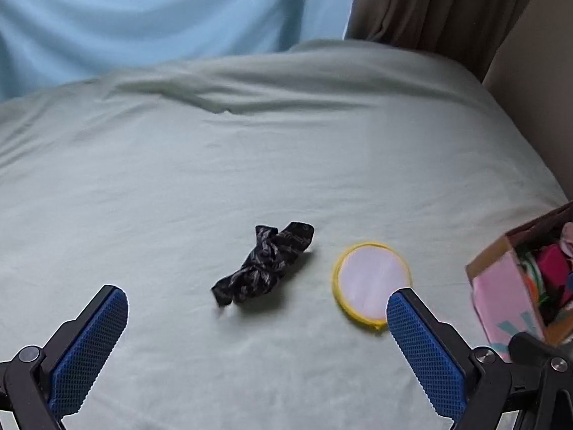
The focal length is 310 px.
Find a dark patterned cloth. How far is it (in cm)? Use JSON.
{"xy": [276, 250], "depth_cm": 34.1}
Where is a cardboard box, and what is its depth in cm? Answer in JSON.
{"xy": [497, 266], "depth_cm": 30.9}
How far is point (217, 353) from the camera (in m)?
0.307
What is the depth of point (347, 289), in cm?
34.7
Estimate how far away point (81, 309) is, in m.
0.315
